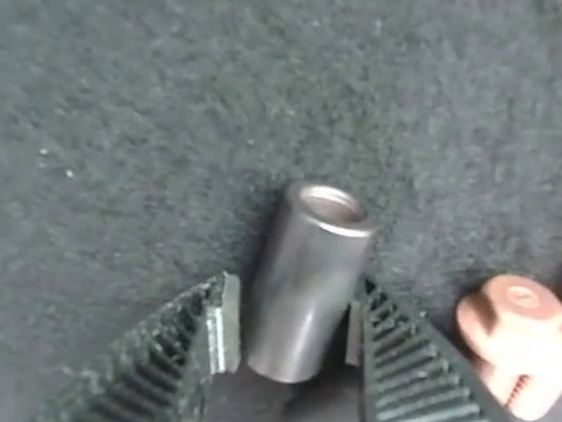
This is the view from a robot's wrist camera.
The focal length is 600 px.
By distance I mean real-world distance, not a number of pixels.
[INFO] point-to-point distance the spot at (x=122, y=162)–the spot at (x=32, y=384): 6.5 centimetres
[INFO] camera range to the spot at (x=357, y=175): 11.9 centimetres
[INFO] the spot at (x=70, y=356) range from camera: 14.1 centimetres
